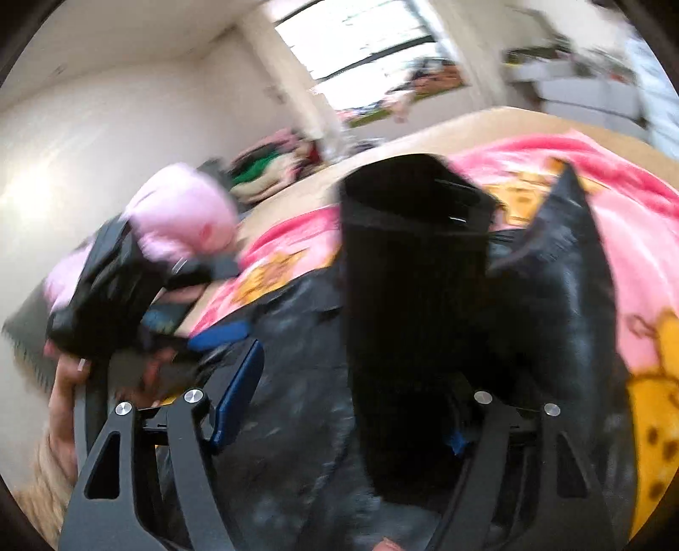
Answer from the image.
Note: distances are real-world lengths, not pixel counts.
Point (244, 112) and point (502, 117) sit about 268.2 centimeters from each other.
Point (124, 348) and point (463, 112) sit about 293.6 centimeters from each other.
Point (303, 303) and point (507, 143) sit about 81.9 centimeters from each other.
